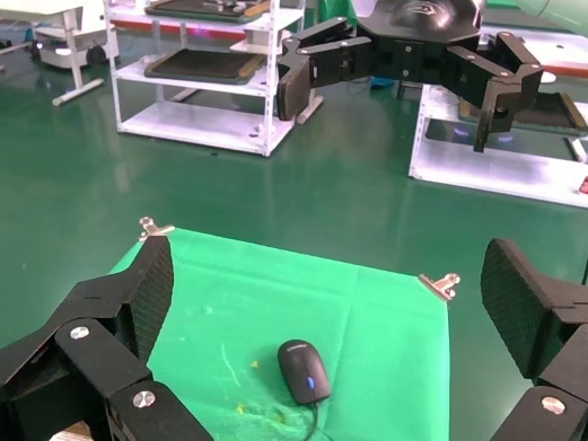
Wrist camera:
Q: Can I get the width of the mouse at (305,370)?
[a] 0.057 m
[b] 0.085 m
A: a
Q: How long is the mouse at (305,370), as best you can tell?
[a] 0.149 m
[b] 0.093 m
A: b
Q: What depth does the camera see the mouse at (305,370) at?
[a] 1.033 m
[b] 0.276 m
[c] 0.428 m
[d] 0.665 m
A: d
